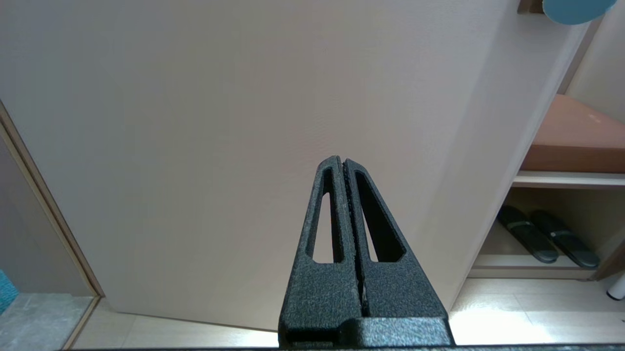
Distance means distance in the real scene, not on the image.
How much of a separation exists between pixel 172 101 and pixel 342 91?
29.2cm

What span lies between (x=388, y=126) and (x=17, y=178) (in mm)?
799

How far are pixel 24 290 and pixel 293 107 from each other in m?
1.06

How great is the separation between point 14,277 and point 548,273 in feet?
5.69

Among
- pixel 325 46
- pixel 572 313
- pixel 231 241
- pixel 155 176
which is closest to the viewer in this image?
pixel 325 46

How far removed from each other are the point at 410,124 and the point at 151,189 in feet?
1.74

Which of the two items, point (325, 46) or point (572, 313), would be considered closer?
point (325, 46)

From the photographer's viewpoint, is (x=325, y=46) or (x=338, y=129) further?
(x=338, y=129)

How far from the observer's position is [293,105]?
53.6 centimetres

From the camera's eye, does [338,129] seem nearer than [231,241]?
Yes

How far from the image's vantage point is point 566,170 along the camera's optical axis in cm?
93.5

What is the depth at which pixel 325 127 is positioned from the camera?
555 mm

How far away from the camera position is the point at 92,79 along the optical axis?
53.4 centimetres

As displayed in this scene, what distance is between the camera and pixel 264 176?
2.040 feet

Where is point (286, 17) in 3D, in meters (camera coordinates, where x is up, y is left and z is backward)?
(0.237, 0.040, -0.461)

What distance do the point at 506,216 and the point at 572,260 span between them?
9.97 inches

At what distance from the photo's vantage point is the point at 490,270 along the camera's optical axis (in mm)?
1114

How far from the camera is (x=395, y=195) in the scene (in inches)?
24.70

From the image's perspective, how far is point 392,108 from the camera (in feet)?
1.74

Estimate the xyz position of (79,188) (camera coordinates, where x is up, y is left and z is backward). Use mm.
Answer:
(-19, 506, -676)

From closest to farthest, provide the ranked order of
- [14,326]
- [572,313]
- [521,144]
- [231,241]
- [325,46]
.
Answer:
[325,46], [521,144], [231,241], [14,326], [572,313]

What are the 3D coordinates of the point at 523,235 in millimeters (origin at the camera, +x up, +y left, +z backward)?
(-213, -794, -1198)

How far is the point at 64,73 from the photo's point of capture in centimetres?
53.2
